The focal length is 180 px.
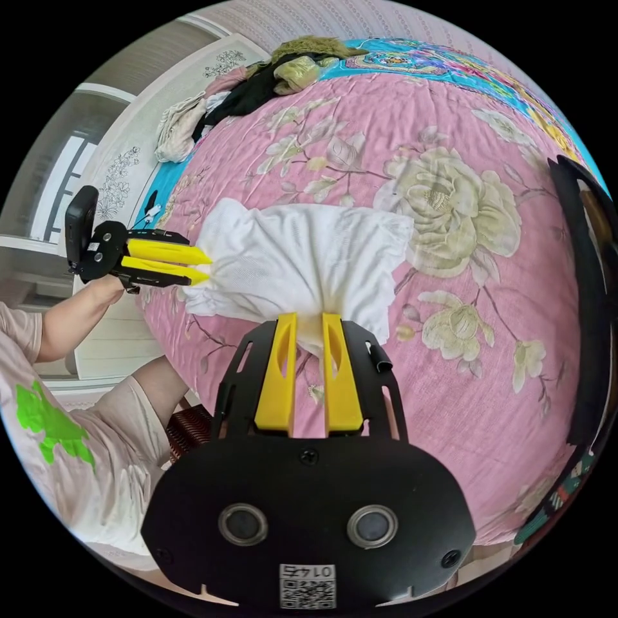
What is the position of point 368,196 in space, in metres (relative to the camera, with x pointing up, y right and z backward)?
(0.147, 0.072, -0.187)

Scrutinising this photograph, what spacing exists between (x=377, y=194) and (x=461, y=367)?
0.212 metres

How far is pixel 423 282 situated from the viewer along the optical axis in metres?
0.153

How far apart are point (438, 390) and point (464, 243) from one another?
0.148 m

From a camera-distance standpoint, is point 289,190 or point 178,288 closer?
point 289,190

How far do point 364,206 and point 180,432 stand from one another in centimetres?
80.2

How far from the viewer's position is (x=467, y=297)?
13.0cm

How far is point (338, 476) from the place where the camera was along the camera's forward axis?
0.039 meters

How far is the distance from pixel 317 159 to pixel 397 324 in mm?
266

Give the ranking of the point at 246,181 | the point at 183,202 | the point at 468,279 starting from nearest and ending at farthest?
the point at 468,279 < the point at 246,181 < the point at 183,202

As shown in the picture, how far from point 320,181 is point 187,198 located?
0.422 metres

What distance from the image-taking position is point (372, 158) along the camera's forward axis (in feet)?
0.599

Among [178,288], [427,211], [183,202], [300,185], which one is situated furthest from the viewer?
[183,202]

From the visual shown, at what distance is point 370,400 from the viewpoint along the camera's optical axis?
0.065 metres

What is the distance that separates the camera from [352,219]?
17.9 centimetres

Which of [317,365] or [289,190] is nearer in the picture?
[317,365]

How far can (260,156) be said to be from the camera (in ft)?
0.855

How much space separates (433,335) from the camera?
0.144 metres

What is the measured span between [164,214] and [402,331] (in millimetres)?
783

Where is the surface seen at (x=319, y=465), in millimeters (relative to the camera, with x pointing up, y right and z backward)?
(-44, 3, -42)

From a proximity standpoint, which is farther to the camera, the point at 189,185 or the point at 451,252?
the point at 189,185

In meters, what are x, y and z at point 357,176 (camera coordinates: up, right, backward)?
(0.185, 0.063, -0.193)

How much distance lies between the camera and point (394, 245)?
0.544 ft
